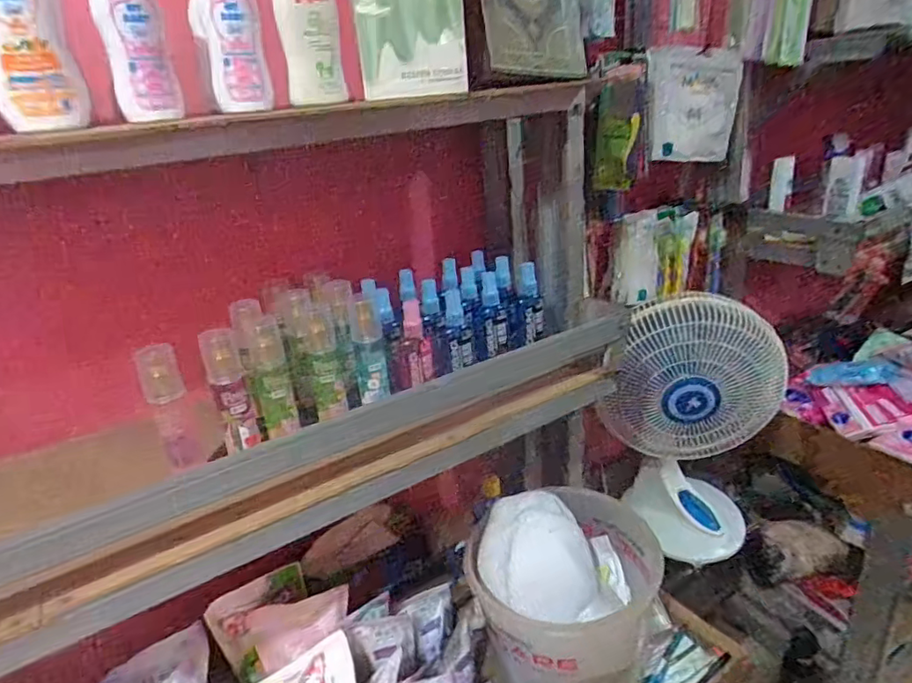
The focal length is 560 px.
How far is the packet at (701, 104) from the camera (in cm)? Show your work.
Endpoints: (695, 47), (695, 162)
Actual span ≈ 19.7 cm
Span in the image = 162 − 47 = 115 px
Distance = focal length × actual span ÷ span in the image = 560 × 19.7 ÷ 115 = 95.9 cm
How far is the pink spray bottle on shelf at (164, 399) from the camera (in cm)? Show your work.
Endpoints: (150, 345), (188, 468)
Actual span ≈ 12.7 cm
Span in the image = √((188 − 150)² + (468 − 345)²) = 129 px
Distance = focal length × actual span ÷ span in the image = 560 × 12.7 ÷ 129 = 55.1 cm
